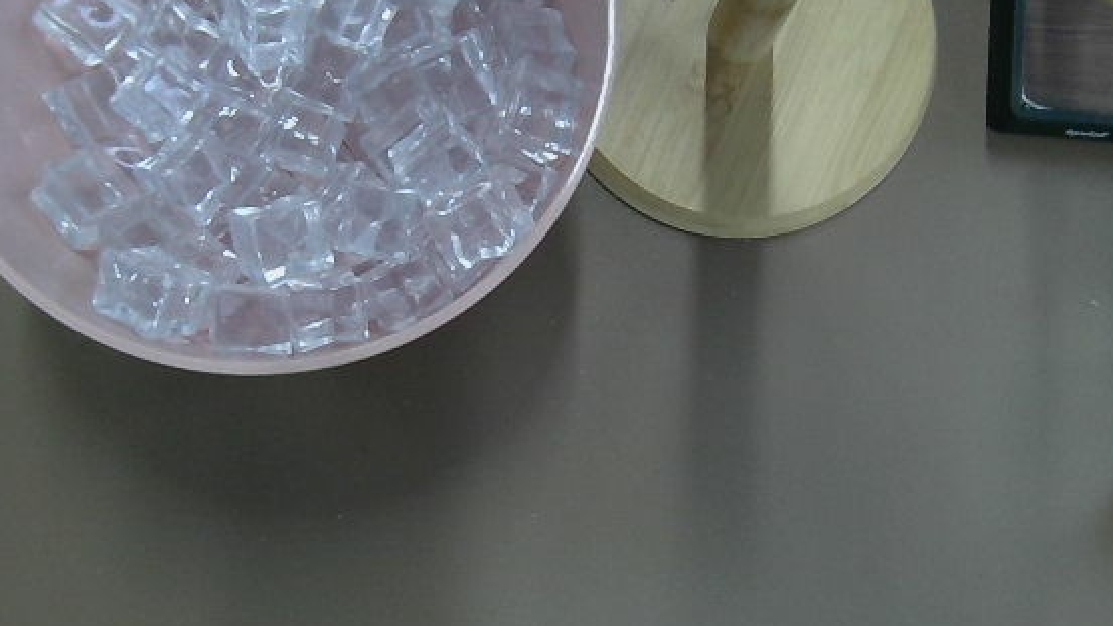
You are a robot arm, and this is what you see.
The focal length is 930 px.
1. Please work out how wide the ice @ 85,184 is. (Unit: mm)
27
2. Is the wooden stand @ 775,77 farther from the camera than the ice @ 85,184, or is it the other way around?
wooden stand
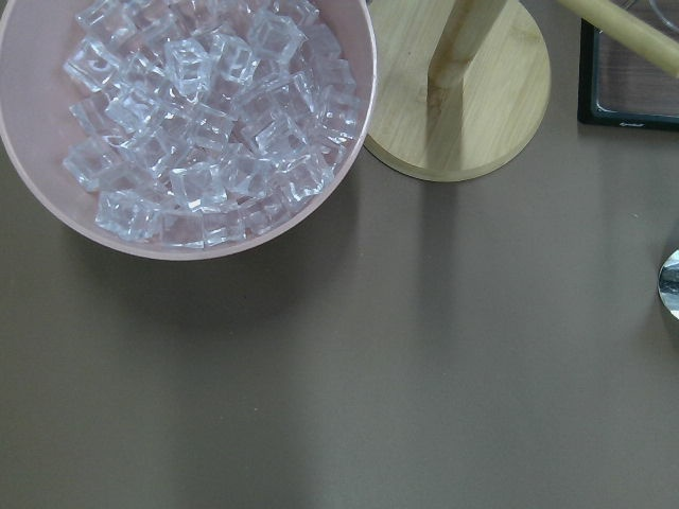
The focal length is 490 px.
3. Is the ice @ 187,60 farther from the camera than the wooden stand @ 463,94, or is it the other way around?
wooden stand
